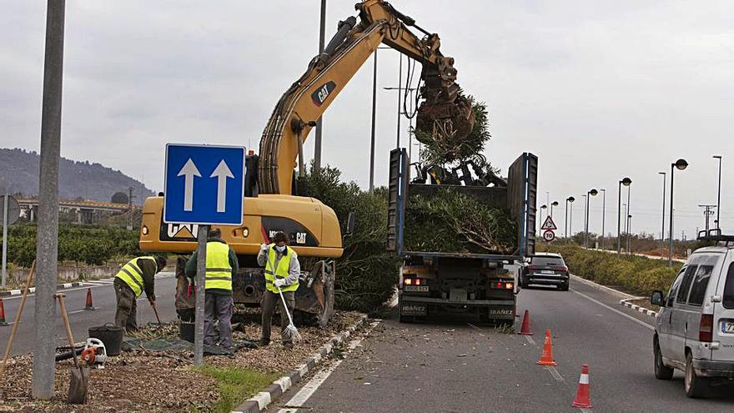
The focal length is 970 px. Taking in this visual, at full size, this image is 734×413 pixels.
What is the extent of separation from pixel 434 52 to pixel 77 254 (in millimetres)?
24152

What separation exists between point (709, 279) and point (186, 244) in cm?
876

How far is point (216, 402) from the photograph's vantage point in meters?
8.80

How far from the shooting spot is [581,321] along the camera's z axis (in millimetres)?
23172

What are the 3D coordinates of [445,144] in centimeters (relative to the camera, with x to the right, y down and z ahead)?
(193, -151, 2370)

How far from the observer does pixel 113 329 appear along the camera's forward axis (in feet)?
36.9

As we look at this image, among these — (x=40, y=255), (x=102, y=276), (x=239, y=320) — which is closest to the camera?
(x=40, y=255)

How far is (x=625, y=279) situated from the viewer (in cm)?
4003

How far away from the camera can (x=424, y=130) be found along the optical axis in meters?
22.8

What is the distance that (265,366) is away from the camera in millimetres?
11641

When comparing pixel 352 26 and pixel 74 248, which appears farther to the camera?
pixel 74 248

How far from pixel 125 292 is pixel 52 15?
22.1 feet

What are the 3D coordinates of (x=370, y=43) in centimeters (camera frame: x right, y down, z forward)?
(8, -330, 1964)

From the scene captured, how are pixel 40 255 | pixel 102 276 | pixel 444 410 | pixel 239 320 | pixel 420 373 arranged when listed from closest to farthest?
1. pixel 40 255
2. pixel 444 410
3. pixel 420 373
4. pixel 239 320
5. pixel 102 276

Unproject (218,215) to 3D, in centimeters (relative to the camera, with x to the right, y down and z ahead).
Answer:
(-161, 10, 1045)

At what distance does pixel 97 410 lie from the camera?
789cm

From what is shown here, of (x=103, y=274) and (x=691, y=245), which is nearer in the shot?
(x=103, y=274)

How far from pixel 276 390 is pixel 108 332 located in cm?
228

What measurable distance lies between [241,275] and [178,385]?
6.66m

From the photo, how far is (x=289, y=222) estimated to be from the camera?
16.3 meters

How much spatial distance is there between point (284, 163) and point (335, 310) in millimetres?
5146

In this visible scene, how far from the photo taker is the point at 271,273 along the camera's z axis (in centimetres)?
1407

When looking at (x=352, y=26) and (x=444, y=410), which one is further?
(x=352, y=26)
